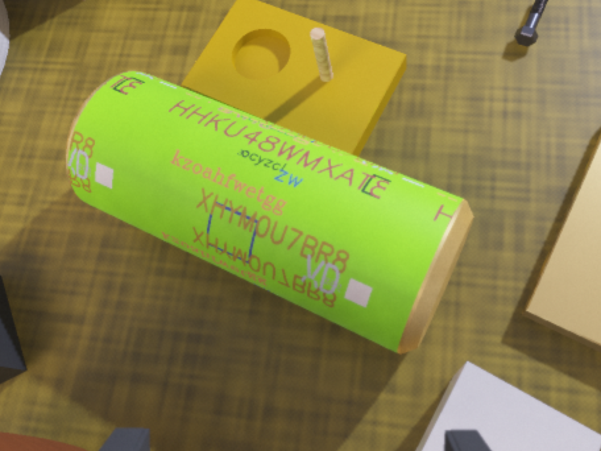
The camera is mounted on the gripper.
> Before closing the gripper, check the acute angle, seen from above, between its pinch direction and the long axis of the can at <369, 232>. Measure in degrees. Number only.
26
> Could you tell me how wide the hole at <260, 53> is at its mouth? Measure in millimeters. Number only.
25
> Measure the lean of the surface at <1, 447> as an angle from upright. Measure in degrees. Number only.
2
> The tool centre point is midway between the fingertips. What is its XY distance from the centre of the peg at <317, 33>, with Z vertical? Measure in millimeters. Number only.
137
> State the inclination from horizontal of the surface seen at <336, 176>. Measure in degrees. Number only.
24
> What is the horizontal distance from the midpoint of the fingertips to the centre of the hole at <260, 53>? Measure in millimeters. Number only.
153
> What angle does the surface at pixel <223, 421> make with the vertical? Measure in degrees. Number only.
90
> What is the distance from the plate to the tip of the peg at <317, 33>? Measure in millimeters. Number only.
28
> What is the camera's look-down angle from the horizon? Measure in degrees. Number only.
69
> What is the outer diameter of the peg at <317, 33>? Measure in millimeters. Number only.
5
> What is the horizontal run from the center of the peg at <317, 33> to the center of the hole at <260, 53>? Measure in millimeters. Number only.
31
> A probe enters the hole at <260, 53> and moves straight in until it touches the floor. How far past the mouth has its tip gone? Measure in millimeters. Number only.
5
